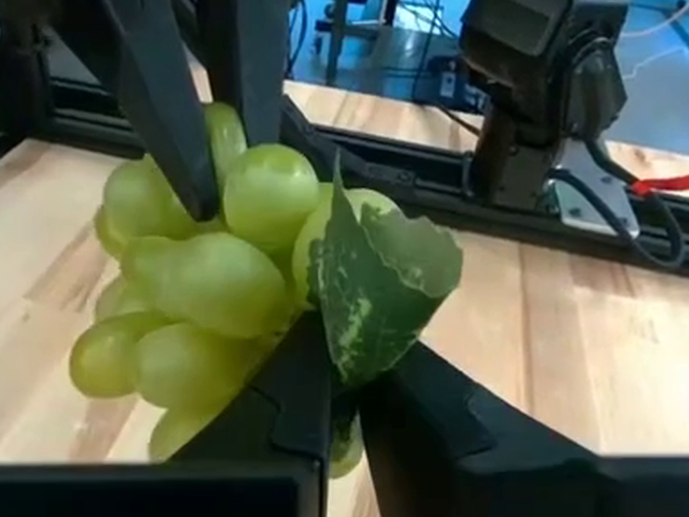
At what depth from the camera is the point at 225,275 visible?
0.353ft

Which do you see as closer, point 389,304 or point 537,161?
point 389,304

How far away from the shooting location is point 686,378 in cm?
33.3

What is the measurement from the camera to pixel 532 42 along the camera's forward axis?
1.056 feet

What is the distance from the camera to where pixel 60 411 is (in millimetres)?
263

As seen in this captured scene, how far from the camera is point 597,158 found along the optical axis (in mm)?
386

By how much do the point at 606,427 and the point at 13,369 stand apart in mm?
292

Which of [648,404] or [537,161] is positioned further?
[537,161]

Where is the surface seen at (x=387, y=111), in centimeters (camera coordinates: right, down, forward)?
(3.9, -13.6, 54.3)

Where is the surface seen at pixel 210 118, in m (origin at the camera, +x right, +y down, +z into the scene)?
(-0.027, -0.028, 0.117)

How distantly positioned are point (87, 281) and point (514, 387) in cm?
24.1

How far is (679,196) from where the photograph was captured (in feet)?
1.446

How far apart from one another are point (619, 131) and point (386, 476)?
2655 mm

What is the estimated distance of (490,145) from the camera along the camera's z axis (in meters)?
0.394

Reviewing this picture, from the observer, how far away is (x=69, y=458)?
246 millimetres

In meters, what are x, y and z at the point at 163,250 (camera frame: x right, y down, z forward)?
(-0.037, -0.002, 0.117)

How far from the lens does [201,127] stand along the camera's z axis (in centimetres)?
11.2

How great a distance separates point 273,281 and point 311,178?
0.022 metres

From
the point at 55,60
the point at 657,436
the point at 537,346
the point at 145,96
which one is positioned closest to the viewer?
the point at 145,96

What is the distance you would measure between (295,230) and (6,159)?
0.385m

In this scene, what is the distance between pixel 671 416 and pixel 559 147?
0.167 meters

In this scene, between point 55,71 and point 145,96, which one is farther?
point 55,71

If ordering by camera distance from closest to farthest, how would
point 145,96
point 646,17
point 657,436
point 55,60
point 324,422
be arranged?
1. point 324,422
2. point 145,96
3. point 657,436
4. point 55,60
5. point 646,17
